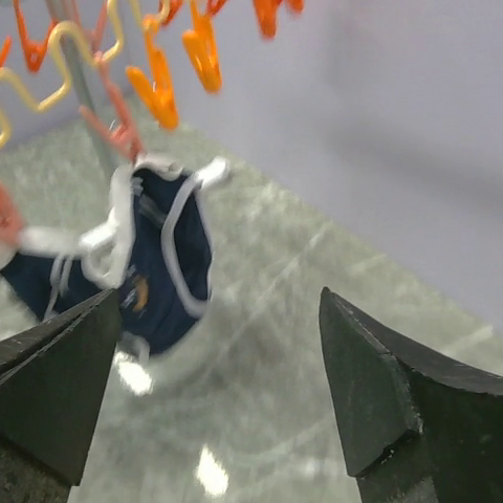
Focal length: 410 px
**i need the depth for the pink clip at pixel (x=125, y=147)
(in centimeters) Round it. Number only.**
30

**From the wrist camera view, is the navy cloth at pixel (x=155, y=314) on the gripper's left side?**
Yes.

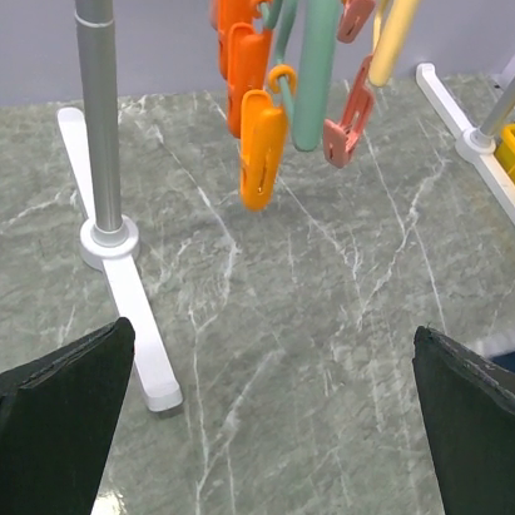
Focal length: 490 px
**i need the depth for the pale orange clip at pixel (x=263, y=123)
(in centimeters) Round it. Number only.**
22

